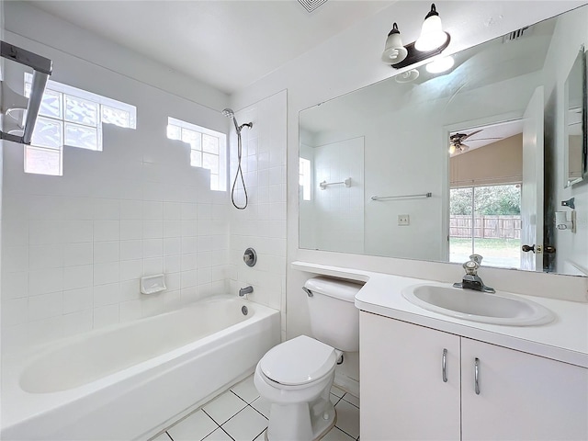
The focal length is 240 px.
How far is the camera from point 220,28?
1597mm

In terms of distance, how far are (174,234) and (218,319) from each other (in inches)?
34.7

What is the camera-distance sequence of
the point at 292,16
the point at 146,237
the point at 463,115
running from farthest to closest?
the point at 146,237
the point at 292,16
the point at 463,115

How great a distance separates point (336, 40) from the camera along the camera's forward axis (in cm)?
167

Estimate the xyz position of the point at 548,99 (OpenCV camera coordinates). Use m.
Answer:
(1.14, -0.54, 1.05)

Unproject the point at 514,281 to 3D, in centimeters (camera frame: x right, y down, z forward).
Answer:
(101, 28, 108)

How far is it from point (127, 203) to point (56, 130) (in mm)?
608

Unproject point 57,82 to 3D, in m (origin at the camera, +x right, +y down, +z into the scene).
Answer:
(-1.53, -0.89, 1.53)

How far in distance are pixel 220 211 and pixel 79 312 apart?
1.30 metres

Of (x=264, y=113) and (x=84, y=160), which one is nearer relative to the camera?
(x=84, y=160)

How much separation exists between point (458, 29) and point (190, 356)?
2.35 m

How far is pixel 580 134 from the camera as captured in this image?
0.95 metres

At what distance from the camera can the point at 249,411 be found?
1.49m

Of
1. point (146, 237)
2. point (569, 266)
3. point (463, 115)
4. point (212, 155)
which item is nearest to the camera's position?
point (569, 266)

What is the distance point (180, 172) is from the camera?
2119 millimetres

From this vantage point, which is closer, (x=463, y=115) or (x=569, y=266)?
(x=569, y=266)

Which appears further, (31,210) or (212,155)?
(212,155)

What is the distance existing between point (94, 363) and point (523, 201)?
268 cm

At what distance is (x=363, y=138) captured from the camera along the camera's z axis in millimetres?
1677

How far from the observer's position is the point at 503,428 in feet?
2.33

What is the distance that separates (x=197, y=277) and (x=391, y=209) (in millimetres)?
1809

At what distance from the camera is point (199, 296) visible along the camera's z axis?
7.39 ft

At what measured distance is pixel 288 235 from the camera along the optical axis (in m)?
1.97
